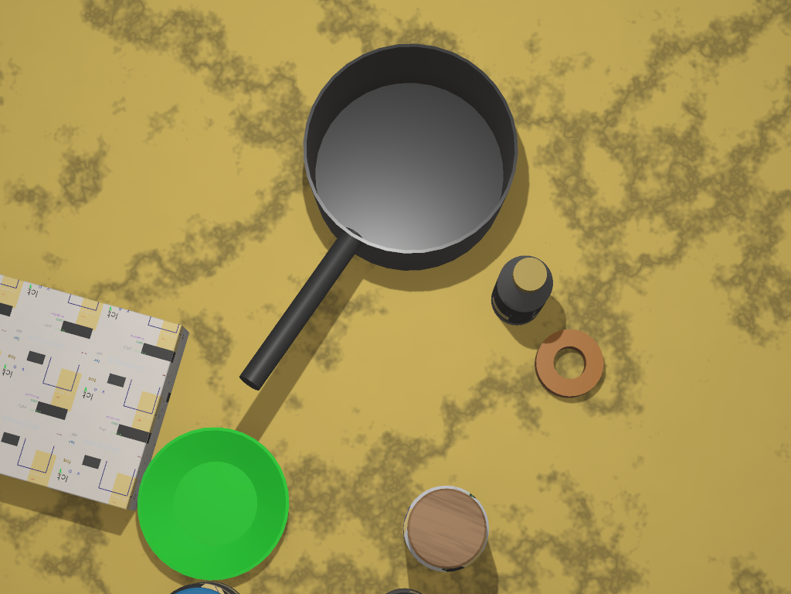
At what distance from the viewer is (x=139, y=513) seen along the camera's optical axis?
1.532m

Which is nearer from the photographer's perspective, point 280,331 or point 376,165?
point 280,331

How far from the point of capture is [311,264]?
1.591 meters

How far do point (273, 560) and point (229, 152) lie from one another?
40.6cm

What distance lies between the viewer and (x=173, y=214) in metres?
1.598

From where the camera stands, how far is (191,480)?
1555mm

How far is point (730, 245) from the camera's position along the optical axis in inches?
62.76

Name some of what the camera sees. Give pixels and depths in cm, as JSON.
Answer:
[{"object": "pot", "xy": [398, 171], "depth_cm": 160.1}, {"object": "bottle", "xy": [521, 290], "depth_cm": 143.6}]

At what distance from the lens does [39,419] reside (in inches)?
59.38

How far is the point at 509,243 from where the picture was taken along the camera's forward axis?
5.230 ft

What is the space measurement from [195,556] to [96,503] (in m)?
0.111

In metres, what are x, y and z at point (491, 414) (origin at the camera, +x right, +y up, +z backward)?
(0.094, -0.115, -1.569)

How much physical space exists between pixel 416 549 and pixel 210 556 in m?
0.230

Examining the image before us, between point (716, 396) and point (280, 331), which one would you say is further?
point (716, 396)

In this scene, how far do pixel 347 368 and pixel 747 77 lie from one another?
1.638ft

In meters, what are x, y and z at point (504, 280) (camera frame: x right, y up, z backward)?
(0.099, 0.015, -1.465)

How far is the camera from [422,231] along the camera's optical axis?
1592mm
